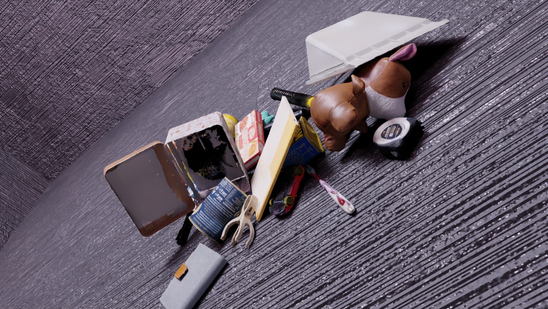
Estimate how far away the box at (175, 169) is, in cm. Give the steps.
Edges: (117, 198), (235, 145)
Actual span parallel to the image plane ≈ 27.5 cm
Span in the image = sqrt((235 - 117)^2 + (198 - 145)^2) = 129 px
Focal length ≈ 390 px
Depth = focal length * actual span / span in the image = 390 * 27.5 / 129 = 83.1 cm
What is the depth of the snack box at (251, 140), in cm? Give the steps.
Edges: (247, 115), (252, 166)
Actual span parallel to the image plane ≈ 12.6 cm
Span in the image = sqrt((252 - 247)^2 + (166 - 115)^2) = 51 px
Depth = focal length * actual span / span in the image = 390 * 12.6 / 51 = 96.4 cm
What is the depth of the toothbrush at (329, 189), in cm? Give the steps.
Edges: (305, 164), (353, 213)
Actual span parallel to the image plane ≈ 11.5 cm
Span in the image = sqrt((353 - 305)^2 + (213 - 164)^2) = 69 px
Depth = focal length * actual span / span in the image = 390 * 11.5 / 69 = 65.0 cm
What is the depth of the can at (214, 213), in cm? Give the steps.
Edges: (239, 188), (201, 232)
Actual span parallel to the image plane ≈ 11.6 cm
Span in the image = sqrt((239 - 201)^2 + (232 - 188)^2) = 58 px
Depth = focal length * actual span / span in the image = 390 * 11.6 / 58 = 78.0 cm
